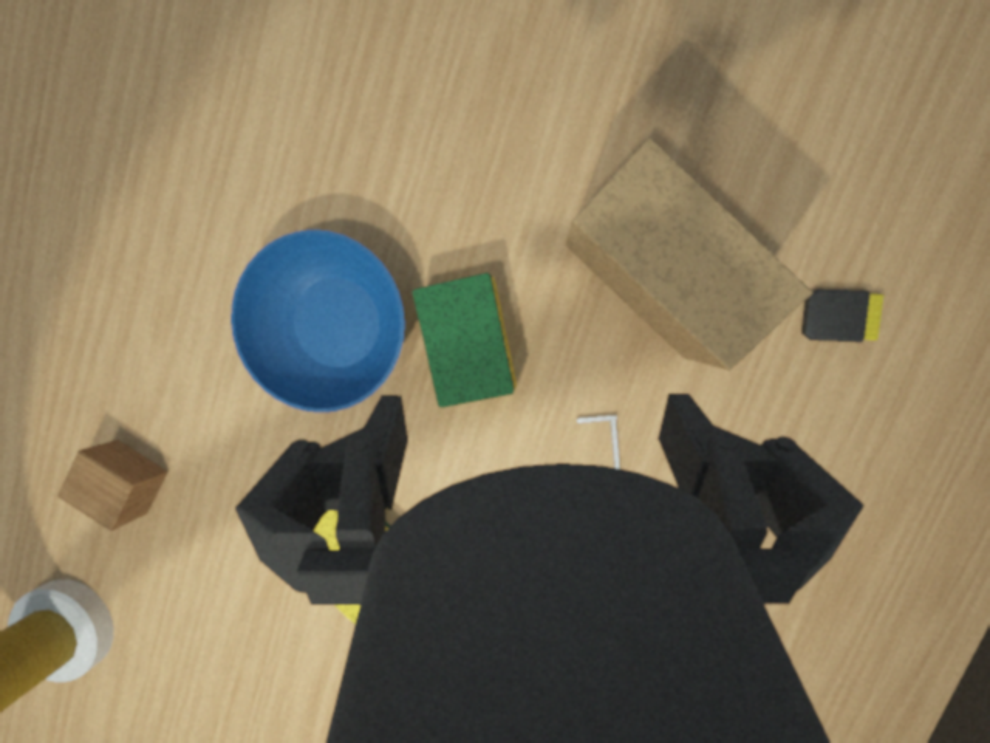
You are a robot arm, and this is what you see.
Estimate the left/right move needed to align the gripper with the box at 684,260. 9.3 centimeters right, roughly.
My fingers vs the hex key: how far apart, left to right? Should be 7.9 centimeters right.
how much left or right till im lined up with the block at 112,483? 32.3 centimeters left, more or less.
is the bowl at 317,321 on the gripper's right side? No.
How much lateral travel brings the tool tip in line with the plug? About 23.6 centimeters right, I think.
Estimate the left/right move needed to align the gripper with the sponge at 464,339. It comes to 3.5 centimeters left.
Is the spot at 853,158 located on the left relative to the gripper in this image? No.
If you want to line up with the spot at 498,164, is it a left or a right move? Left, judging by the image.
